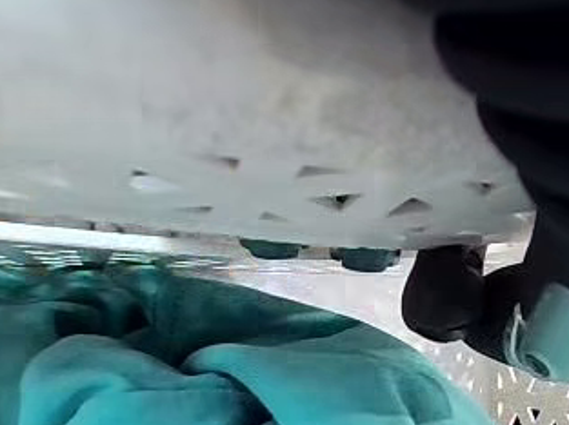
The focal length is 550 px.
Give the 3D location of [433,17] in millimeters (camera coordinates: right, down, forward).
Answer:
(14, -19, 53)

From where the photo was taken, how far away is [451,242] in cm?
10.7

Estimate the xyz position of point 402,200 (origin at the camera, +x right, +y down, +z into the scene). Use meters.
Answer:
(0.019, -0.002, 0.086)

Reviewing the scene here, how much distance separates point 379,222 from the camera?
0.096m

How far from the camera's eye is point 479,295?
108 millimetres

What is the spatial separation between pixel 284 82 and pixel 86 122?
2.2cm

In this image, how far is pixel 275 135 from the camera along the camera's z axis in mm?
70

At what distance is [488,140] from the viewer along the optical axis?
0.067 m

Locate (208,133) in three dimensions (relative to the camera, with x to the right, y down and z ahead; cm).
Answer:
(-0.9, -0.9, 6.9)

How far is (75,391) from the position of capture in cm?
10.9

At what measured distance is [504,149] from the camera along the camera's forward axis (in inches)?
2.40

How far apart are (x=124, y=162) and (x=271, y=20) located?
2.9cm

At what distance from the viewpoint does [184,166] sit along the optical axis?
0.249ft

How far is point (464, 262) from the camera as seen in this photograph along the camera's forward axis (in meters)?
0.108

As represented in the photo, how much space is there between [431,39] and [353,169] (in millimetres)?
25

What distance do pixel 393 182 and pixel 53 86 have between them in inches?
1.69

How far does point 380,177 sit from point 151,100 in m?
0.032
